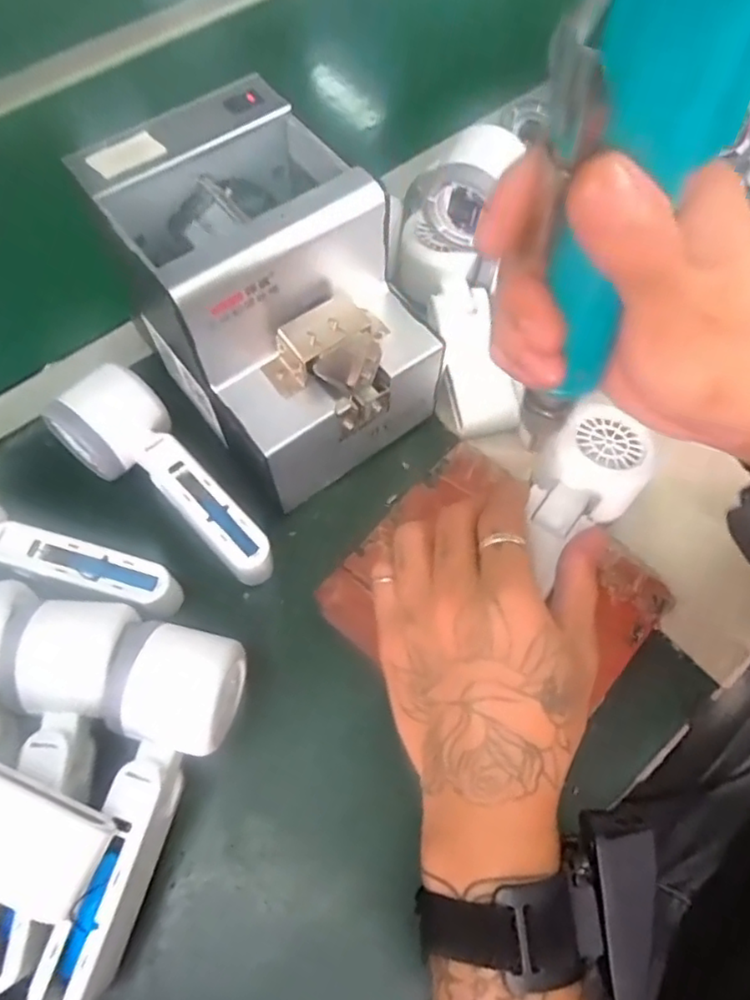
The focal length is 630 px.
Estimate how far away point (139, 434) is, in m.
0.34
